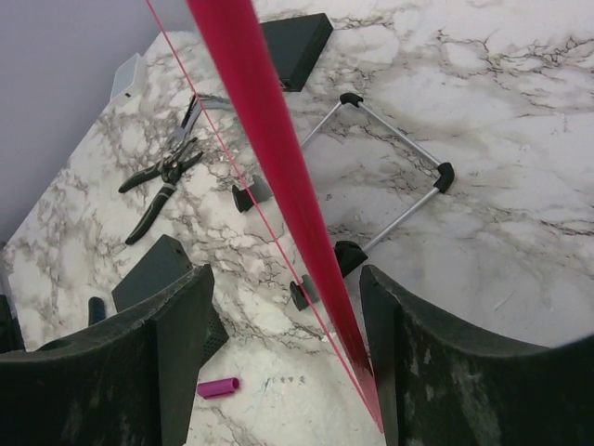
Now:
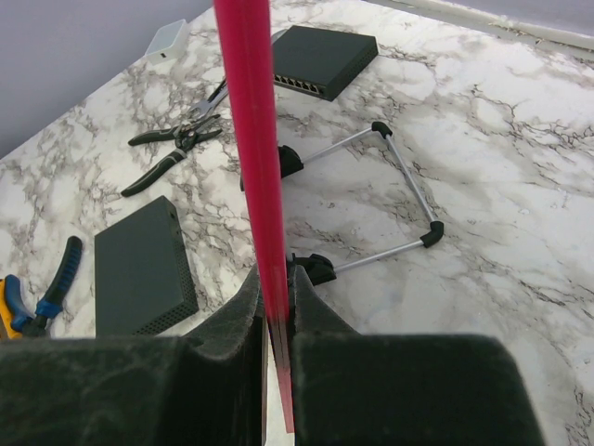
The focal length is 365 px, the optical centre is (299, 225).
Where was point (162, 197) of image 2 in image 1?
[164, 235]
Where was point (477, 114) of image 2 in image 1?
[449, 60]
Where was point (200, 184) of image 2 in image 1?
[197, 212]
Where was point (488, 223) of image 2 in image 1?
[491, 170]
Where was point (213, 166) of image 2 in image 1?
[205, 190]
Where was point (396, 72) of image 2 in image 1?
[356, 42]
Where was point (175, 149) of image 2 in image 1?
[164, 184]
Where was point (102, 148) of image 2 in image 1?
[96, 203]
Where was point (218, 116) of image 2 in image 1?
[195, 139]
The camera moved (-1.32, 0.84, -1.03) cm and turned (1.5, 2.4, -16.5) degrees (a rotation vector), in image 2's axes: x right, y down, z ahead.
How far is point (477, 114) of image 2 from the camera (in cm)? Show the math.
Same point in image 1: (449, 60)
Lens distortion: small
With the camera's turn undone = (449, 60) rotated by (-1.5, -2.4, 16.5) degrees = (468, 120)
Disparity in x = 468 - 477 = -9 px, too small to triangulate
Depth ≈ 36.8 cm
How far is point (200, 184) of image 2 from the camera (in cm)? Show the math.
Same point in image 1: (197, 212)
Lens distortion: small
With the camera's turn undone = (197, 212) rotated by (-1.5, -2.4, 16.5) degrees = (187, 190)
Disparity in x = 187 - 200 = -13 px
Pixels from centre = 187 - 299 = -112 px
Depth = (focal length · move right - pixels from centre · move ahead) / disparity = (365 · (-1.32) - (-112) · (-1.03)) / (-13) = (-481.8 - 115.36) / (-13) = -597.16 / (-13) = 45.9 cm
